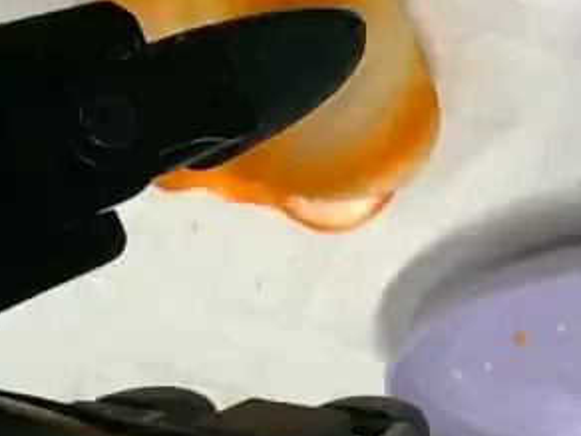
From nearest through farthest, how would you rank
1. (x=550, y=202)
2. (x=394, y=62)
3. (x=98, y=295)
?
(x=394, y=62), (x=550, y=202), (x=98, y=295)

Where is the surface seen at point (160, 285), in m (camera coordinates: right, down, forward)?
(-0.059, 0.031, 0.350)

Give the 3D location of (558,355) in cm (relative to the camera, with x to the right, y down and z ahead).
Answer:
(11.8, 6.1, 34.3)

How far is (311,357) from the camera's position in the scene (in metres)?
0.384

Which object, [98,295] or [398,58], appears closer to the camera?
[398,58]

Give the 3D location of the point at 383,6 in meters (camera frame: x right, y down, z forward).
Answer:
(0.023, -0.052, 0.199)

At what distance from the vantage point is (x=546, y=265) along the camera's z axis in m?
0.269

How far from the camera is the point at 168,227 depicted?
31.4 centimetres

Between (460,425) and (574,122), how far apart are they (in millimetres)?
194

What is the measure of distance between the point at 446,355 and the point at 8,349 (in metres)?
0.242

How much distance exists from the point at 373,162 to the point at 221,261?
0.455 feet

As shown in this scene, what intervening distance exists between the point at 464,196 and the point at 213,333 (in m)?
0.157

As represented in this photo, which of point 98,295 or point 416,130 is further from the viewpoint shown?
point 98,295

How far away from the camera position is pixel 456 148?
25.4 centimetres

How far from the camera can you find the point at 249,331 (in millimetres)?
373

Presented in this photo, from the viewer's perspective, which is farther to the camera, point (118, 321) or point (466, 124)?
point (118, 321)

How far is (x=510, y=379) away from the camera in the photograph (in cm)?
36.1

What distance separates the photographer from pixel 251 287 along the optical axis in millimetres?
340

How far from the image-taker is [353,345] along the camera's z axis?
0.368 meters

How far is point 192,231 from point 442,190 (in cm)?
10.1

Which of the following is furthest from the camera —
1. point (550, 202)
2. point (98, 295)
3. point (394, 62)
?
point (98, 295)

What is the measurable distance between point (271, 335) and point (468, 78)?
180 mm

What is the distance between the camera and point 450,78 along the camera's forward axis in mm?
232
